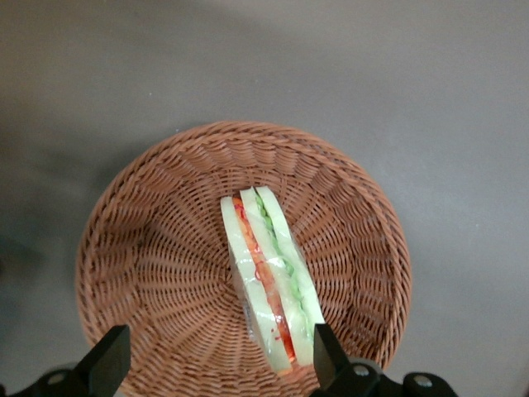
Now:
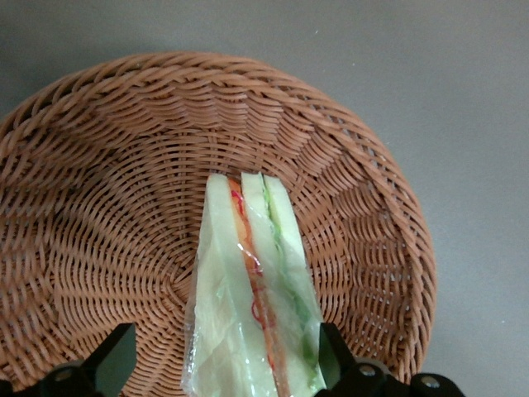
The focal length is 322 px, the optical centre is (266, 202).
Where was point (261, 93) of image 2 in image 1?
[234, 139]
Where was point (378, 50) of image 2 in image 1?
[302, 75]
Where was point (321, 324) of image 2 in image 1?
on the gripper
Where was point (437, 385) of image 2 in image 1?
on the gripper
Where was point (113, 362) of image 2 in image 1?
on the gripper
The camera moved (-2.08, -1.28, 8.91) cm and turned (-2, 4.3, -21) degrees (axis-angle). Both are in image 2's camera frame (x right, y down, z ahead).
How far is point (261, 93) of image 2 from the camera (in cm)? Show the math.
Same point in image 1: (234, 139)
Lens distortion: small
Without the rotation = (234, 139) rotated by (2, -4.3, 21) degrees = (237, 115)
Shift in x = 237 − 261 = -24 px
Pixels from centre = 237 − 266 = -29 px
Depth = (focal length × move right − pixels from centre × move ahead) / shift = (322 × (-2.08) − (-29) × 8.91) / (-24) = (-669.76 − (-258.39)) / (-24) = -411.37 / (-24) = 17.1 cm
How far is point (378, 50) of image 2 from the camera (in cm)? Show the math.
Same point in image 1: (302, 75)
Lens distortion: small
Without the rotation = (302, 75) rotated by (2, -4.3, 21) degrees = (324, 81)
Shift in x = 324 − 378 = -54 px
Pixels from centre = 324 − 266 = 58 px
Depth = (focal length × move right − pixels from centre × move ahead) / shift = (322 × (-2.08) − 58 × 8.91) / (-54) = (-669.76 − 516.78) / (-54) = -1186.54 / (-54) = 22.0 cm
